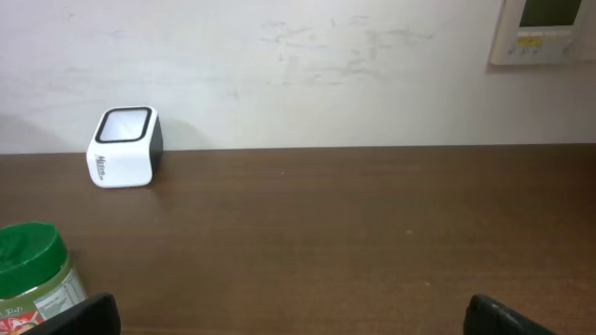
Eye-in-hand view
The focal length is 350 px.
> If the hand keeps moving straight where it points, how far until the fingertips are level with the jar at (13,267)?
~12.3 centimeters
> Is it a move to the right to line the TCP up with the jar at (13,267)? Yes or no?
no
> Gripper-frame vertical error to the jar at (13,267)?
down 8.2 centimeters
